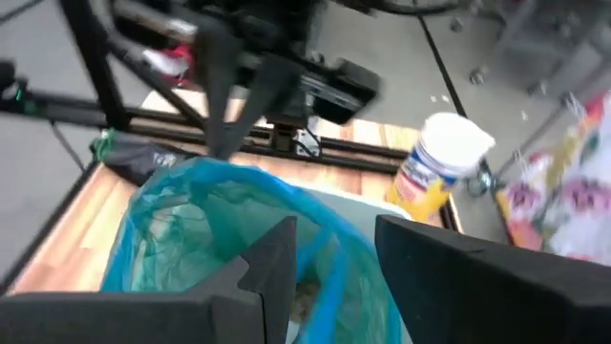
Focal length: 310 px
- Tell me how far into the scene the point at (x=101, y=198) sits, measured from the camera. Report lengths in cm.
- Maybe 57.3 cm.
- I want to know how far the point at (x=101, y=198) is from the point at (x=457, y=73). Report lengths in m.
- About 2.991 m, straight-line.
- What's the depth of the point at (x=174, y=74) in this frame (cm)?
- It's 191.8 cm away.
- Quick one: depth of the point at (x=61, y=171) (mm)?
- About 1534 mm.
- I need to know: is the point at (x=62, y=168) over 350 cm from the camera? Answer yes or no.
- No.
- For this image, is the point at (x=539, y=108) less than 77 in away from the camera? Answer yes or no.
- No.
